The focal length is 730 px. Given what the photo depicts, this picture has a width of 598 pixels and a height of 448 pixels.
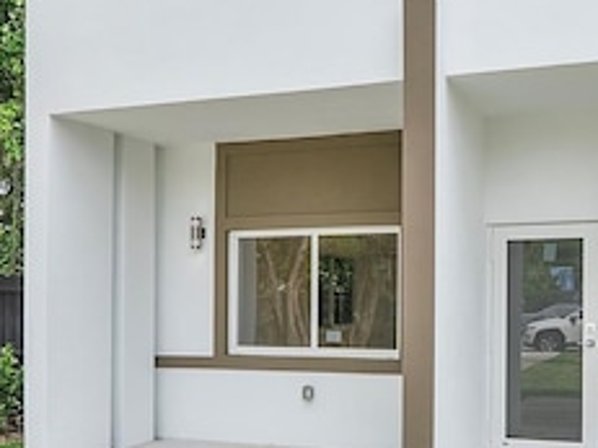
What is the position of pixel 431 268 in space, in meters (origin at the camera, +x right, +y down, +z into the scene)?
(0.93, 0.31, 4.91)

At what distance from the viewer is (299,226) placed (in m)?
7.46

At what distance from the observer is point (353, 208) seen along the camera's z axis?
283 inches

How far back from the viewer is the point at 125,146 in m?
7.75

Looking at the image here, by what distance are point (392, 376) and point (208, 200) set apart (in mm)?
2699

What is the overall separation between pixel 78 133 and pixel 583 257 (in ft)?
15.2

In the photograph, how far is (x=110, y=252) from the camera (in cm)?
743

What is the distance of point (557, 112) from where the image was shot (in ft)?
20.0

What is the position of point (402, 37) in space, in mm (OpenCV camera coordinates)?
(788, -1333, 5336)

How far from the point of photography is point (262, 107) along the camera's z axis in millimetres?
6309

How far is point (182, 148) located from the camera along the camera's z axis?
8.11m

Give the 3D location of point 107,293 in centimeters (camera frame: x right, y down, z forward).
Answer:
(-174, 70, 736)

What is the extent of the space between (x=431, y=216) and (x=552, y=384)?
2192 mm

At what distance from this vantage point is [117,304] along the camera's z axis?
7483mm

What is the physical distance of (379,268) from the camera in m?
7.07

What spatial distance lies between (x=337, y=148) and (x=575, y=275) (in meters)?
2.66

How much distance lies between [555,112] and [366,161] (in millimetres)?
1904
